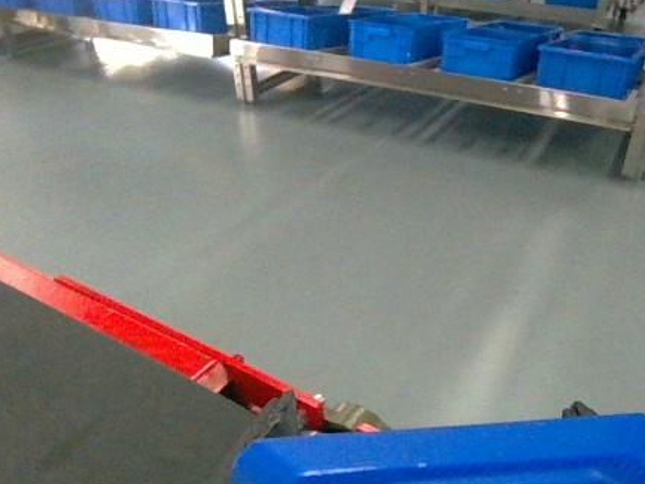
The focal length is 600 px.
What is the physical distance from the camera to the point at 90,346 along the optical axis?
535mm

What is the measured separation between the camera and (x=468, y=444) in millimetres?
63

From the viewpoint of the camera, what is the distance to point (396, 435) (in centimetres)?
6.5

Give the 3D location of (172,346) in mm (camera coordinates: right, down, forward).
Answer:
(-131, 92, 534)

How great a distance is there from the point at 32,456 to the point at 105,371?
3.47 inches

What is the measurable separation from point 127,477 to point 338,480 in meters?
0.406

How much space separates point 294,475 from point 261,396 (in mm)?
452

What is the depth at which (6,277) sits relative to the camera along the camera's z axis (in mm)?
638

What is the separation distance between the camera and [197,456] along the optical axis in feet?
1.403

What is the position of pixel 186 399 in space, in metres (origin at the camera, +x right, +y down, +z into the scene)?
(-0.106, 0.124, 0.473)

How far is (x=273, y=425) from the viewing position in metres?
0.105

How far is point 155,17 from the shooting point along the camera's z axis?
3297 millimetres

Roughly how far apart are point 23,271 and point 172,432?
0.981 ft

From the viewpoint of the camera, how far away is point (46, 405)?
478 millimetres

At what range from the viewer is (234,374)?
509 millimetres

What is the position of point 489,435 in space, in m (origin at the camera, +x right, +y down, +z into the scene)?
(0.019, 0.022, 0.065)
